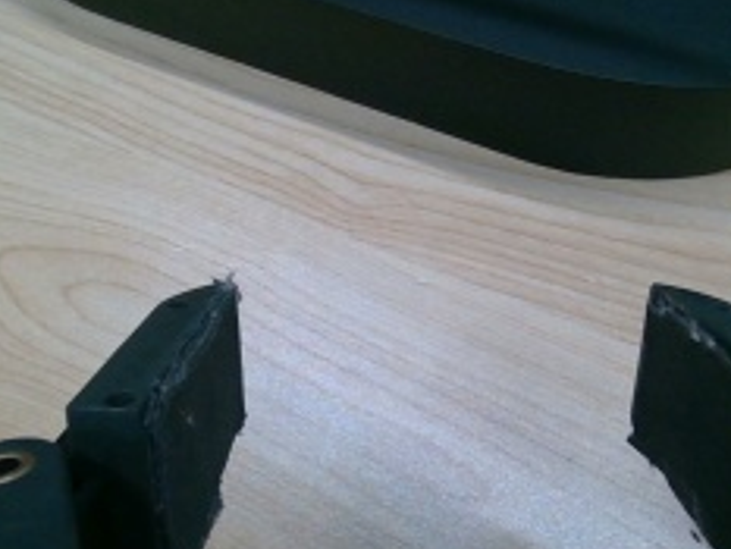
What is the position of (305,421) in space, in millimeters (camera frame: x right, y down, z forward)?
(-12, 30, 137)

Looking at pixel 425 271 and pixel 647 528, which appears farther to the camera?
pixel 425 271

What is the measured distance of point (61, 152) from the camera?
0.620 feet

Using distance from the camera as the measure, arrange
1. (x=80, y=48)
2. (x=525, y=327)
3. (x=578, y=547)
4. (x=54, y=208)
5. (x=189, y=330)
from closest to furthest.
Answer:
1. (x=189, y=330)
2. (x=578, y=547)
3. (x=525, y=327)
4. (x=54, y=208)
5. (x=80, y=48)

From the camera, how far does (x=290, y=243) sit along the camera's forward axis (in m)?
0.17

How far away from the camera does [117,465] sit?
0.07 metres

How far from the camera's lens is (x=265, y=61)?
0.690 ft

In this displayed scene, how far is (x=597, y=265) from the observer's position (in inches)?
6.52

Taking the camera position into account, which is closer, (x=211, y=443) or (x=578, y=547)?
(x=211, y=443)

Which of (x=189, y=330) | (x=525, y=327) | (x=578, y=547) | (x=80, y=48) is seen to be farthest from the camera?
(x=80, y=48)

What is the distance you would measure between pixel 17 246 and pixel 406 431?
10.4 cm

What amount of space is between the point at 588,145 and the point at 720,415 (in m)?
0.11

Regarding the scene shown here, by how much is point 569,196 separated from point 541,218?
0.01 m

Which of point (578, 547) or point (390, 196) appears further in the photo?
point (390, 196)

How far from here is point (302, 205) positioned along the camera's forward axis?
6.97 inches

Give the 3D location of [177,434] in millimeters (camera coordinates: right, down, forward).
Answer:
(-21, 18, 75)

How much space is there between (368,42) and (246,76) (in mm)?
45

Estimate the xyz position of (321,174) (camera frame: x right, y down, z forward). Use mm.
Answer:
(-12, -27, 185)

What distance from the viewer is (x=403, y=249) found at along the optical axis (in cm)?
16.8

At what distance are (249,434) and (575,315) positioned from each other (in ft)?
0.26

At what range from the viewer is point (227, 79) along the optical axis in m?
0.21

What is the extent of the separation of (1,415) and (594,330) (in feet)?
0.42

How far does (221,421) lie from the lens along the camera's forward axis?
91 millimetres
